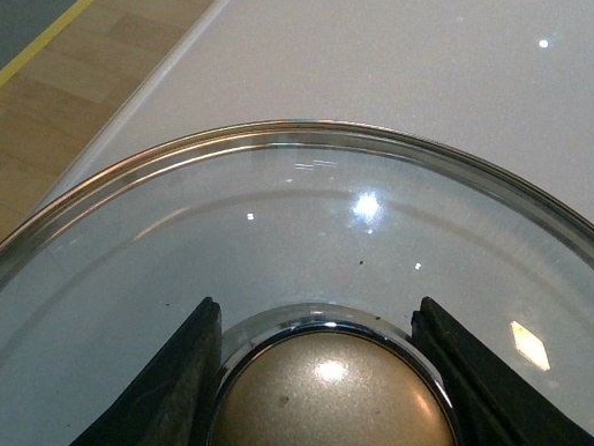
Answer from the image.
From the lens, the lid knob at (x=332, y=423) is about 8 cm away.
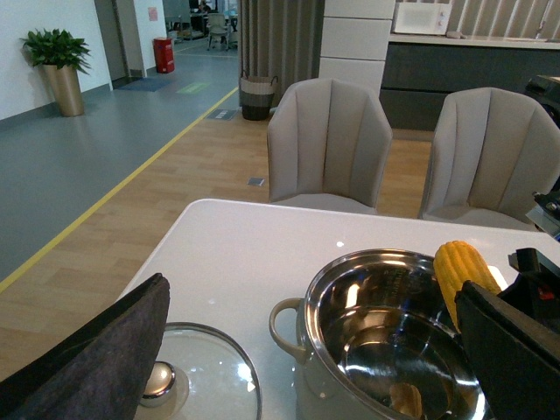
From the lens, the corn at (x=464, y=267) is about 32 cm away.
